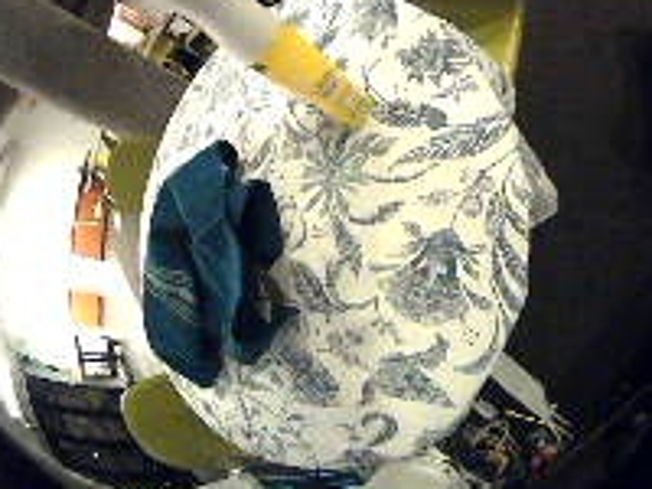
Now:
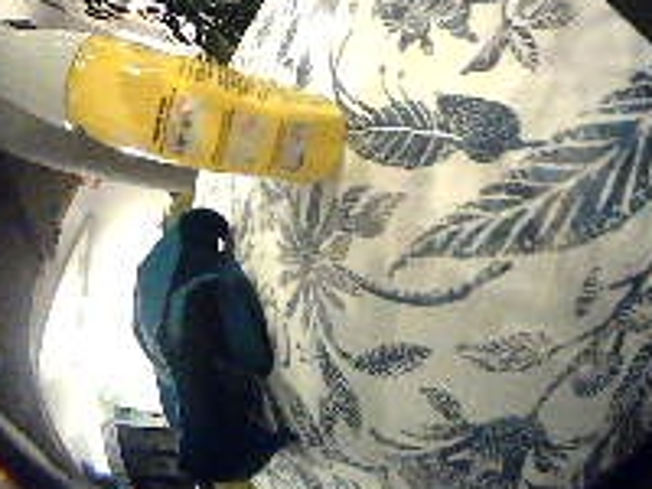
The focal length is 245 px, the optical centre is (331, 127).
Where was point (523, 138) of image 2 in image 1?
[447, 123]
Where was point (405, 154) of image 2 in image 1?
[401, 123]
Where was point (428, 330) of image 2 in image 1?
[403, 193]
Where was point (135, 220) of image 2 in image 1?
[55, 162]
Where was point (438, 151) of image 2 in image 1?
[416, 123]
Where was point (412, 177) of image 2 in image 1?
[402, 132]
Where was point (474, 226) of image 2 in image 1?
[426, 151]
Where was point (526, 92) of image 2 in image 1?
[453, 109]
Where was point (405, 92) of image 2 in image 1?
[406, 98]
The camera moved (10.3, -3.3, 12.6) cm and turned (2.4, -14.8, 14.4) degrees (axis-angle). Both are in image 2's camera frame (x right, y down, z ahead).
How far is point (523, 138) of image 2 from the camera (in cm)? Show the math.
Match in image 1: (447, 123)
Lens distortion: too large to triangulate
Depth: about 6.7 cm
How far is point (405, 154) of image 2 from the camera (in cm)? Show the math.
Match in image 1: (401, 123)
Lens distortion: small
With the camera's turn undone = (401, 123) rotated by (-2.4, 14.8, -14.4) degrees = (473, 105)
Parallax in x = 473 - 405 = 68 px
Pixels from centre = 473 - 331 = 142 px
Depth = (focal length * move right - pixels from centre * move ahead) / parallax = (245 * 10.3 - 142 * 12.6) / 68 = (2523.5 - 1789.2) / 68 = 734.3 / 68 = 10.8 cm
